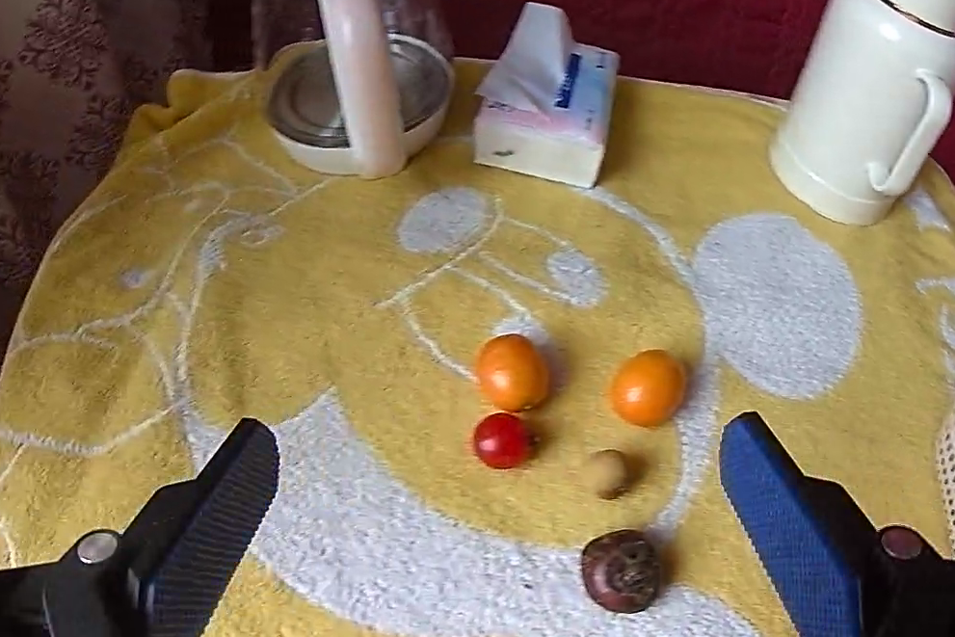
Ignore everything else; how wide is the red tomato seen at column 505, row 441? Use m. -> 0.03
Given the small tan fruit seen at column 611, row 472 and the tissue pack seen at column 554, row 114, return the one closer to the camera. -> small tan fruit
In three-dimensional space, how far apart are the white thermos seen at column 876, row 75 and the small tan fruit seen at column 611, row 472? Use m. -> 0.32
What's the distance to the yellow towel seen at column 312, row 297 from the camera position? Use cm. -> 35
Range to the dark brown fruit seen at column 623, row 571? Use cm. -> 24
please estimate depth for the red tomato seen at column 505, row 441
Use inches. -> 11
